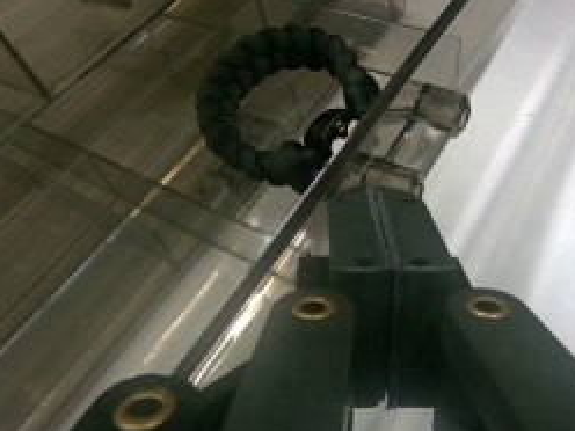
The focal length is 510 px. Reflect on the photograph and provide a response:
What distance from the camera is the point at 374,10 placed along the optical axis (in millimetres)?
205

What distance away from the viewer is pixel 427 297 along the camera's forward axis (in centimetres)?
7.5

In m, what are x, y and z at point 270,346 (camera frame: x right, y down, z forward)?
(-0.002, 0.017, 0.065)

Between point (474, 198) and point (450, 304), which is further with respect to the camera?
point (474, 198)

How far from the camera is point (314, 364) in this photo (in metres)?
0.061

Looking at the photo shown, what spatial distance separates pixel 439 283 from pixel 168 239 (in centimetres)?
10.3

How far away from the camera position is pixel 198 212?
0.162 meters

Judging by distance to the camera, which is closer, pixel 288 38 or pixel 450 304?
pixel 450 304

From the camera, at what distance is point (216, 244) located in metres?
0.172

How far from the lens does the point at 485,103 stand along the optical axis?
183 millimetres

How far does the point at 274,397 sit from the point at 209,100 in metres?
0.105

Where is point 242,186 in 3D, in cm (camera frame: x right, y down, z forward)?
(-1.5, -0.9, 17.0)

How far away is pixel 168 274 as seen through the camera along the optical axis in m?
0.162

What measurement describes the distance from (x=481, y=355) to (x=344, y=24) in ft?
0.527

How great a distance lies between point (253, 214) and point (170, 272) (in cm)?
3.5

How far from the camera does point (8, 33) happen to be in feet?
0.344
